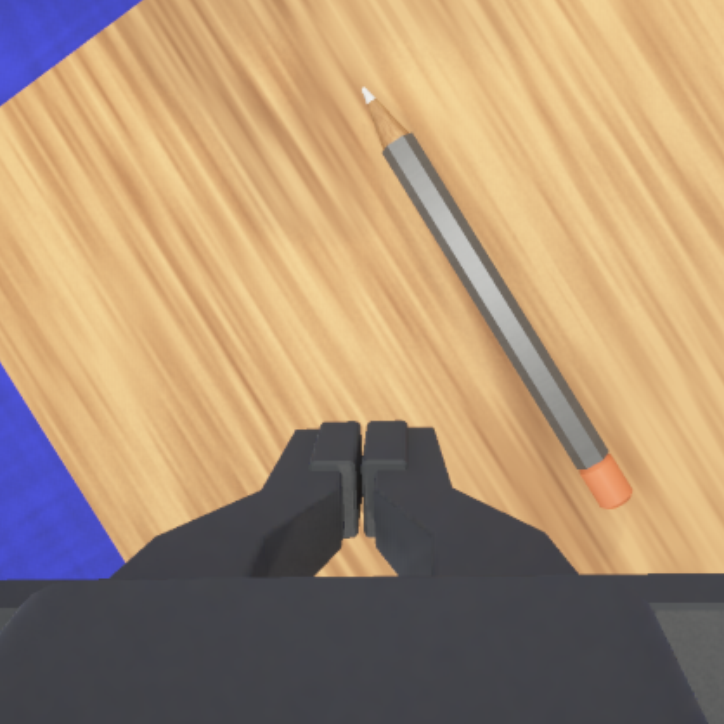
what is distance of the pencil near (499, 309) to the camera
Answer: ~0.169 metres
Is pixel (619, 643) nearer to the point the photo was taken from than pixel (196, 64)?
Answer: yep
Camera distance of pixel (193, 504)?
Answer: ~0.195 metres
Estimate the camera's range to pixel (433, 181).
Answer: ~0.168 metres
